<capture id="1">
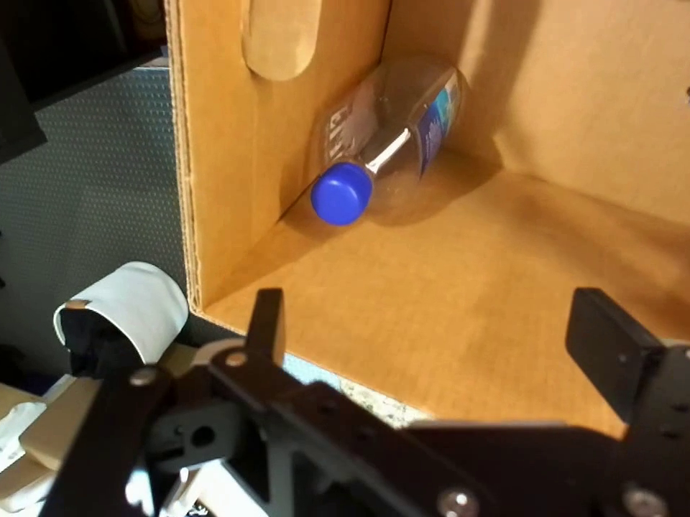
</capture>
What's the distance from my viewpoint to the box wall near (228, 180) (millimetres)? 239mm
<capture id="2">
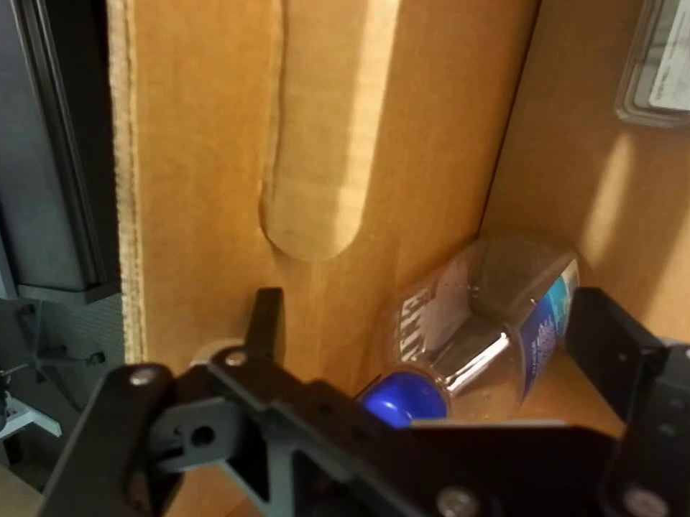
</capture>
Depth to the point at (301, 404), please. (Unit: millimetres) 92mm
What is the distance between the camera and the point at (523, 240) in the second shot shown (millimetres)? 317mm
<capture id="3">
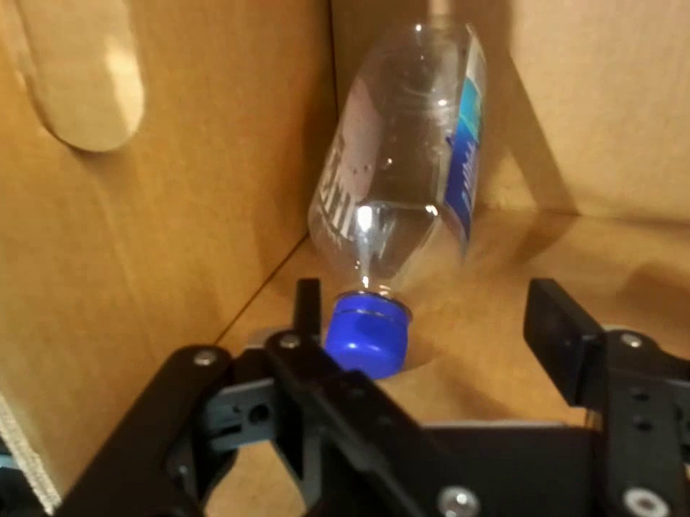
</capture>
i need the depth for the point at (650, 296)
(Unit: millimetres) 236mm
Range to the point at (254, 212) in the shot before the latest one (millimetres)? 149mm
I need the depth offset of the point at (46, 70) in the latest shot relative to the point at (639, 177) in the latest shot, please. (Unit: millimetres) -170mm
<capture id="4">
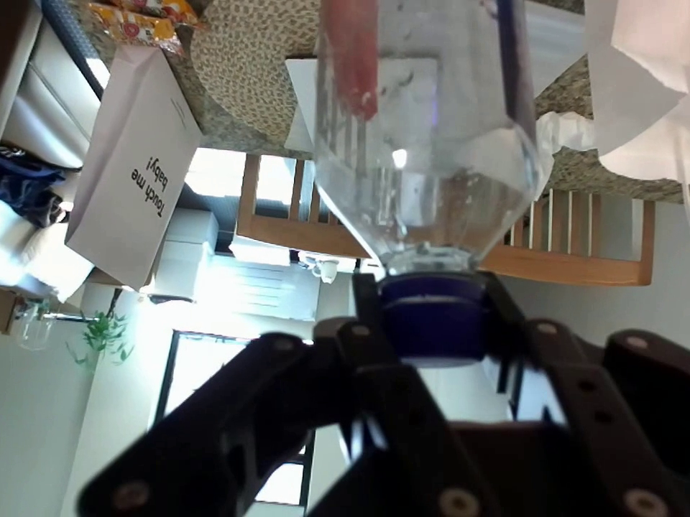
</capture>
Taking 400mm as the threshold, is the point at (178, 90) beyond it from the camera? yes
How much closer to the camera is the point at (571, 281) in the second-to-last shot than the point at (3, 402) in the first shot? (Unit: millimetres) 2369mm
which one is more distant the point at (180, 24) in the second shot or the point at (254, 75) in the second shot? the point at (254, 75) in the second shot
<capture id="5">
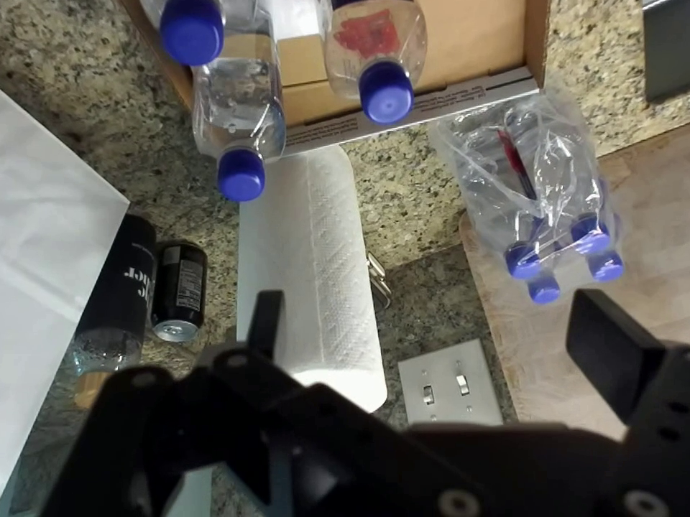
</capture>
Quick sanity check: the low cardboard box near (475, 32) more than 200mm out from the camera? yes
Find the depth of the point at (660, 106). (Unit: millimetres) 598mm
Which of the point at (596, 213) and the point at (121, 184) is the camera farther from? the point at (121, 184)
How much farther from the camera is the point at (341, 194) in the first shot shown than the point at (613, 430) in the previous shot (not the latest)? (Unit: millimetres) 192mm
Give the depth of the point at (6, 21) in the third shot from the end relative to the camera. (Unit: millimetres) 117mm
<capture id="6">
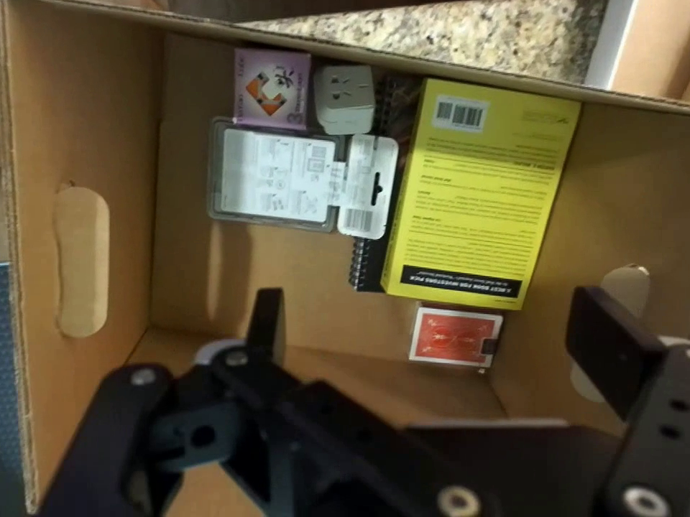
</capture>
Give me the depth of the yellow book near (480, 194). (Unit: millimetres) 499mm
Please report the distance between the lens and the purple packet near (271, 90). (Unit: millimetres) 442mm
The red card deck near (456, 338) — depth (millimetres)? 578mm
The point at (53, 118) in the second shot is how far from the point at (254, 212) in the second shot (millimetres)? 871mm
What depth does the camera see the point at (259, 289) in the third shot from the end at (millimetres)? 4345mm
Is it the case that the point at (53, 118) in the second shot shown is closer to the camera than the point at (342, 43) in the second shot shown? no
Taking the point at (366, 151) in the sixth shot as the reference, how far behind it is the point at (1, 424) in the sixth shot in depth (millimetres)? 1135mm
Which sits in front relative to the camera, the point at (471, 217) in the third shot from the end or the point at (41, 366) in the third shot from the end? the point at (471, 217) in the third shot from the end
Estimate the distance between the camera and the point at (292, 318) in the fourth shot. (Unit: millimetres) 4315mm
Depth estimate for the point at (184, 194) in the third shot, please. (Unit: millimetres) 184mm
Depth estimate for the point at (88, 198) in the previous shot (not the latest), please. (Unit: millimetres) 485mm
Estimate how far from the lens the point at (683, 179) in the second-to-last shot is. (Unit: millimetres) 603mm
